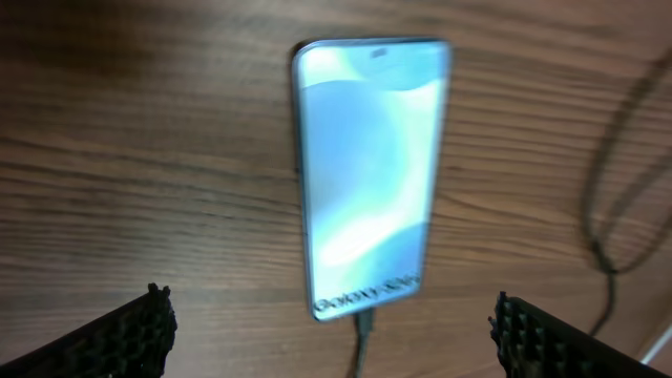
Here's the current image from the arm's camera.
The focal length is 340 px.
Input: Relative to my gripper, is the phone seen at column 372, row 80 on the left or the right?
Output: Right
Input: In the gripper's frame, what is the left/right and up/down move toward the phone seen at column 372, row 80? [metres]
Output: 0.02 metres right, 0.05 metres up
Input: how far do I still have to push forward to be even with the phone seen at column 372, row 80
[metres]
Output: ~0.09 metres
